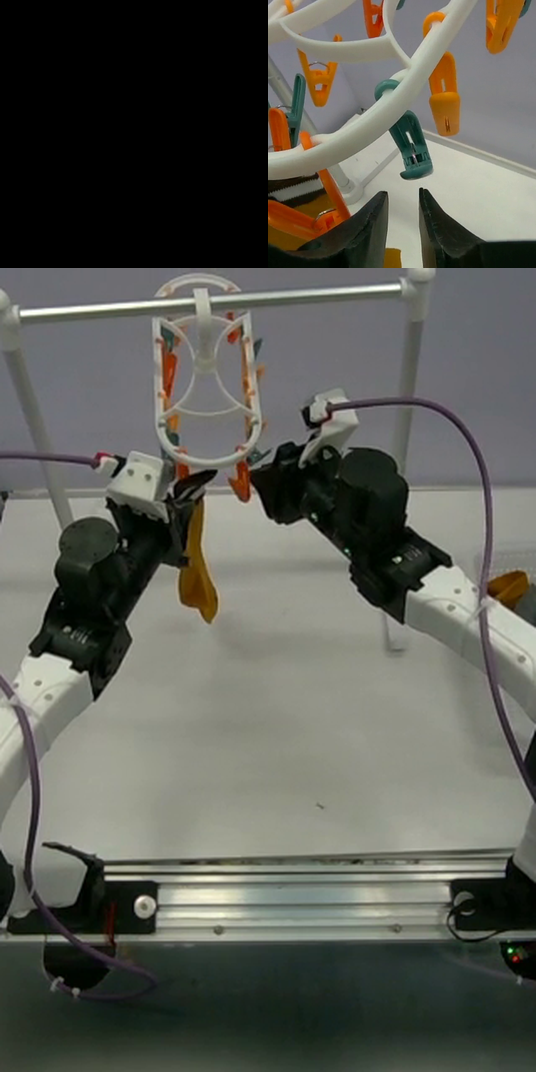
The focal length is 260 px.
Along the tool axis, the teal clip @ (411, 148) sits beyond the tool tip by 1.5 cm.
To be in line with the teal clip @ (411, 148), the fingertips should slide 0.5 cm to the right.
